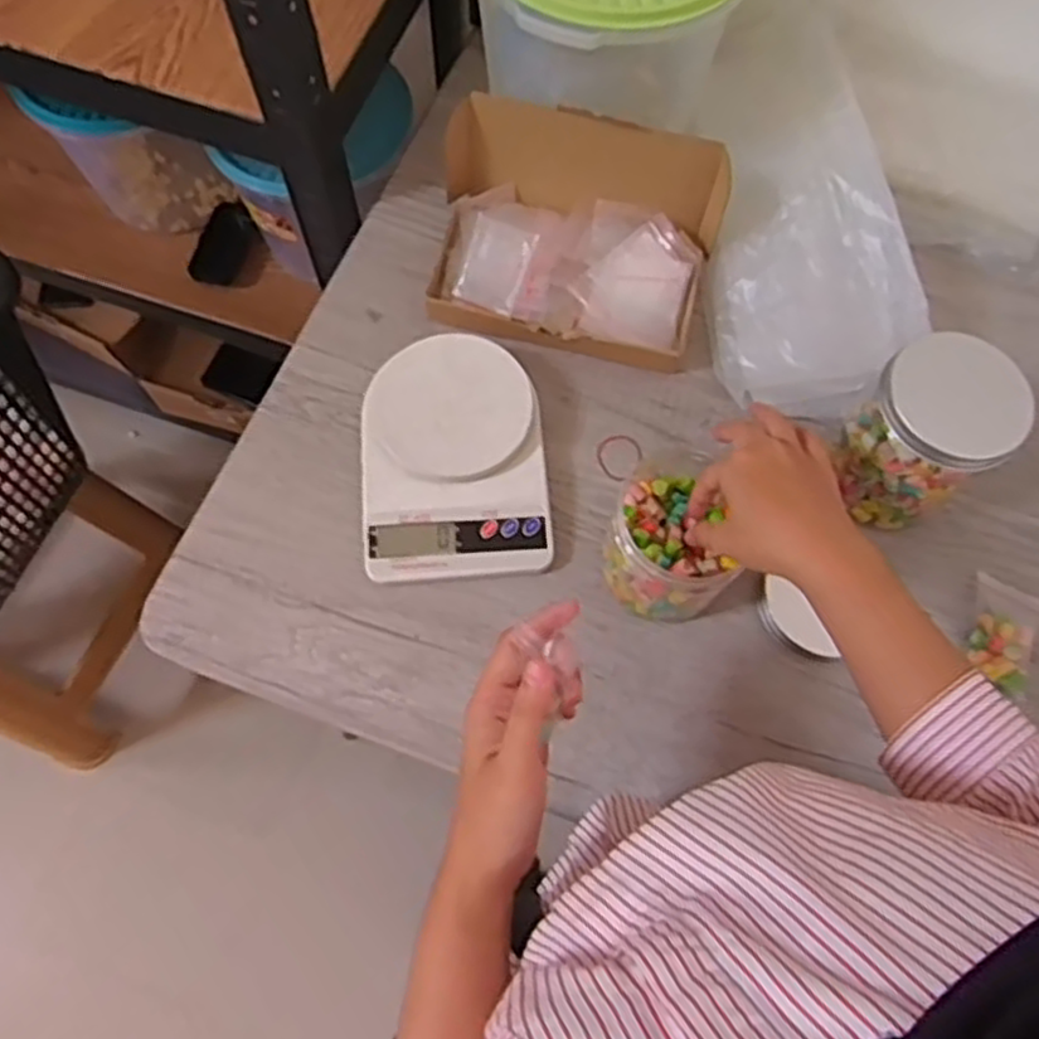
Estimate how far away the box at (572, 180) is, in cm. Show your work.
Opposite edges: (444, 139), (729, 199)
Actual size ≈ 22.5 cm
Size in pixels = √((729 − 444)² + (199 − 139)²) = 291 px
Focal length ≈ 860 px
Distance = focal length × actual size ÷ size in pixels = 860 × 22.5 ÷ 291 = 66.5 cm
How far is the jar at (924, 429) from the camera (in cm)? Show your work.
Opposite edges: (841, 489), (1021, 369)
Actual size ≈ 14.5 cm
Size in pixels = √((1021 − 841)² + (489 − 369)²) = 216 px
Distance = focal length × actual size ÷ size in pixels = 860 × 14.5 ÷ 216 = 57.7 cm
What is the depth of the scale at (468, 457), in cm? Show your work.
Opposite edges: (452, 333), (452, 579)
Actual size ≈ 17.5 cm
Size in pixels = 579 − 333 = 246 px
Distance = focal length × actual size ÷ size in pixels = 860 × 17.5 ÷ 246 = 61.2 cm
